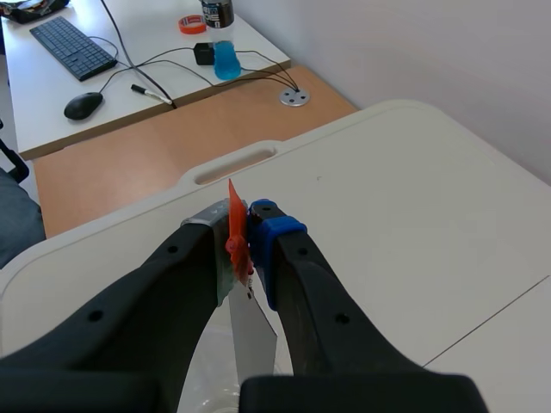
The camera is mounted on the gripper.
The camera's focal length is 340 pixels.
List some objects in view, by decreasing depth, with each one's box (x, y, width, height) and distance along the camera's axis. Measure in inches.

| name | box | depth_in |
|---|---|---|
| red tape roll | [178, 15, 29, 19] | 41.0 |
| black keyboard | [30, 16, 87, 65] | 36.7 |
| black power adapter | [194, 43, 20, 22] | 34.8 |
| black computer mouse | [64, 92, 39, 28] | 30.9 |
| white folding table | [0, 101, 551, 310] | 12.4 |

